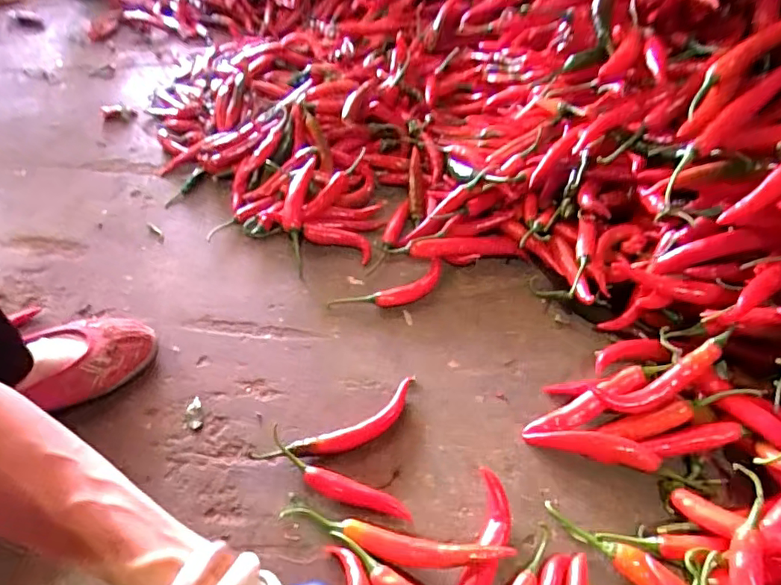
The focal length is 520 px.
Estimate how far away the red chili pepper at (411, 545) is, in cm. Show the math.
Endpoints: (282, 512), (513, 556)
Physical span ~ 17.9 cm
Apparent span = sqrt((513 - 282)**2 + (556 - 512)**2) = 235 px
Depth = focal length * physical span / apparent span = 520 * 17.9 / 235 = 39.6 cm
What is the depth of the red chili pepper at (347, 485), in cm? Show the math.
Endpoints: (273, 437), (411, 520)
Physical span ~ 13.5 cm
Apparent span = sqrt((411 - 273)**2 + (520 - 437)**2) = 161 px
Depth = focal length * physical span / apparent span = 520 * 13.5 / 161 = 43.6 cm
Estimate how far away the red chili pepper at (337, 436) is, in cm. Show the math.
Endpoints: (253, 459), (414, 378)
Physical span ~ 16.3 cm
Apparent span = sqrt((414 - 253)**2 + (459 - 378)**2) = 180 px
Depth = focal length * physical span / apparent span = 520 * 16.3 / 180 = 47.1 cm
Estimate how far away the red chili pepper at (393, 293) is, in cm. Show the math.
Endpoints: (329, 305), (440, 260)
Physical span ~ 13.9 cm
Apparent span = sqrt((440 - 329)**2 + (305 - 260)**2) = 120 px
Depth = focal length * physical span / apparent span = 520 * 13.9 / 120 = 60.2 cm
